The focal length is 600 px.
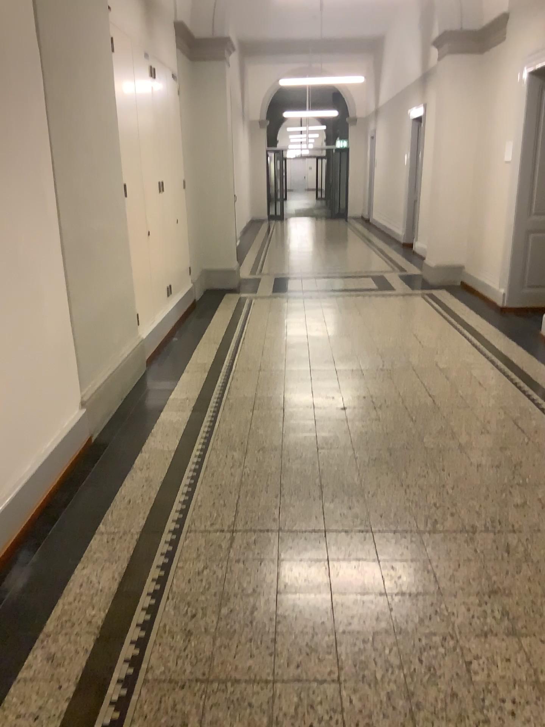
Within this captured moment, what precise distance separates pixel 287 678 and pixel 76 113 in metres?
3.11

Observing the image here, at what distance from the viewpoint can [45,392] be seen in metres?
2.96

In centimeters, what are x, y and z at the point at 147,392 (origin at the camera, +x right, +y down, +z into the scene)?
(-91, 27, 445)

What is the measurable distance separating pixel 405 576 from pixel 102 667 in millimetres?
1146

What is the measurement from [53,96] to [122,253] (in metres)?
1.40

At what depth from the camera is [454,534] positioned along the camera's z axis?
2.61 metres

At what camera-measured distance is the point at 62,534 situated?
2.65 m

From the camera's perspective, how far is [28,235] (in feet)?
9.07

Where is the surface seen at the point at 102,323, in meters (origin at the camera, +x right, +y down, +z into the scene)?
(-1.11, -0.21, 3.96)

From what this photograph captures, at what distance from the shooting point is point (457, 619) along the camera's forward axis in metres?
2.11

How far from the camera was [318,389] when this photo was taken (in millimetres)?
4422

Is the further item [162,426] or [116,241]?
[116,241]

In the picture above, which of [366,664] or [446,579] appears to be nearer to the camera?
[366,664]

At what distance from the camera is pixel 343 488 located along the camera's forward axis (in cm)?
302

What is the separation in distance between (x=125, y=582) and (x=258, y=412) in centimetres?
184

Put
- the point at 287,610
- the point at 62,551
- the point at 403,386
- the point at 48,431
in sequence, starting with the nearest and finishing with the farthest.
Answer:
the point at 287,610 → the point at 62,551 → the point at 48,431 → the point at 403,386

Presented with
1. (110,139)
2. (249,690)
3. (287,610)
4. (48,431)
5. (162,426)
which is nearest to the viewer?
(249,690)

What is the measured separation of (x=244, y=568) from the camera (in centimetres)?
241

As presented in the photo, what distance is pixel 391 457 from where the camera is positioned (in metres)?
3.34

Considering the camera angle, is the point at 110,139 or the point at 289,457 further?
the point at 110,139

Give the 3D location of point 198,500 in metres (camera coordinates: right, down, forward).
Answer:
(-0.35, 0.70, 2.94)

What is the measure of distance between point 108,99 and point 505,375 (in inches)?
138

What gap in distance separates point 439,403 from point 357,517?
1.59m
